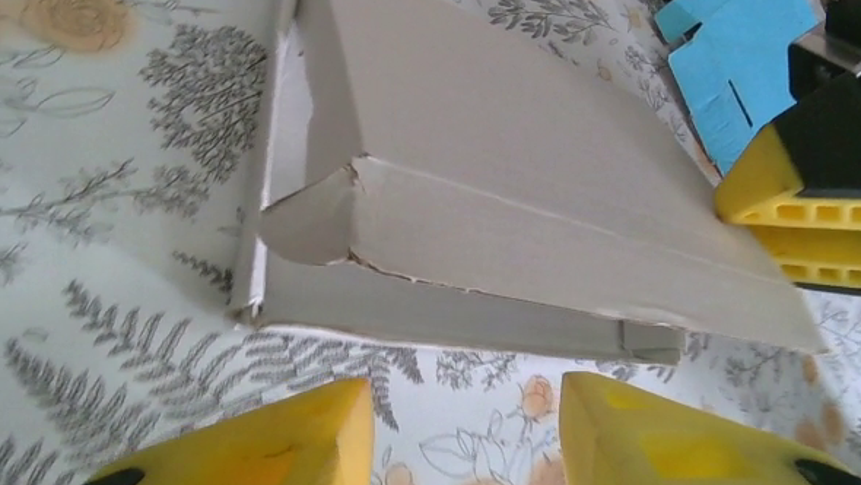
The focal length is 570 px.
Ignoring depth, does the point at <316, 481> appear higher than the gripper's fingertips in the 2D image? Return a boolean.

False

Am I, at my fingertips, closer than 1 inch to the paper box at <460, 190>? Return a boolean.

False

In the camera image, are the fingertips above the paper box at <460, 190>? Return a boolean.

False

